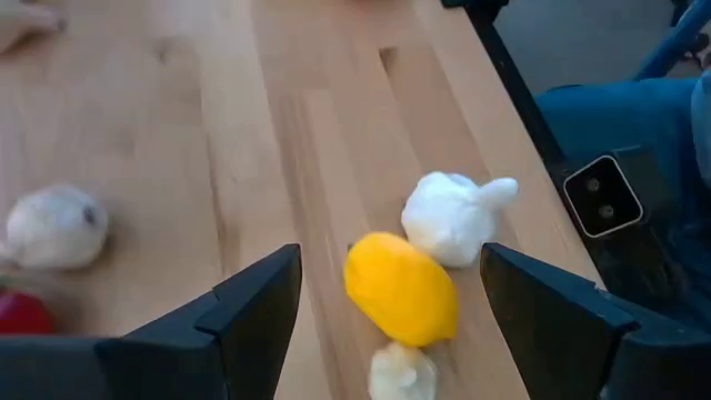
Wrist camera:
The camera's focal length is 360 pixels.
[request] Which side of the garlic bulb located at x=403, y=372 is the inner side, facing the red tomato located at x=26, y=317, in the image, left or right?
[reply] left
[request] Suppose the red tomato located at x=26, y=317 and a cup placed at the exact middle of the image trade positions. Which way does the cup travel, right or left?
[reply] left
